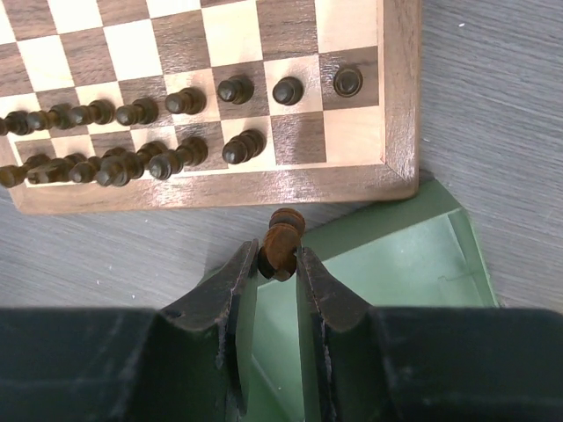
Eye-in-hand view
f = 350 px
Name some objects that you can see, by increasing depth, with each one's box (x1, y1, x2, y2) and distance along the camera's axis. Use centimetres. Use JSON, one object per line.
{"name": "dark chess pawn", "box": [333, 67, 363, 98], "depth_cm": 16.1}
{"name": "dark chess pawn", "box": [273, 76, 304, 106], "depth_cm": 16.7}
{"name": "dark chess pawn", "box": [96, 142, 167, 187], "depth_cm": 17.4}
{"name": "dark chess pawn", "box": [217, 76, 254, 105], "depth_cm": 17.7}
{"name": "dark chess pawn", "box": [223, 129, 267, 164], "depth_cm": 18.1}
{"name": "wooden chessboard", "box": [0, 0, 421, 214], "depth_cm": 18.4}
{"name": "dark chess pawn", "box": [165, 87, 207, 115], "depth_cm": 18.8}
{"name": "dark chess pawn", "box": [116, 98, 158, 126], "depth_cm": 19.9}
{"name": "dark chess pawn", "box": [149, 137, 208, 180], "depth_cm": 20.1}
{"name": "dark chess pawn", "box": [69, 99, 115, 126], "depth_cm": 20.6}
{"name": "dark chess pawn", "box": [27, 153, 86, 185], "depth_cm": 20.6}
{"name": "dark chess pawn", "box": [26, 104, 73, 131], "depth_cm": 21.0}
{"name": "dark chess pawn", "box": [0, 154, 50, 188], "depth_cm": 21.0}
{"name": "dark chess pawn", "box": [0, 111, 33, 135], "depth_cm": 21.8}
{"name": "green box", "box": [243, 181, 498, 422], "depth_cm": 23.8}

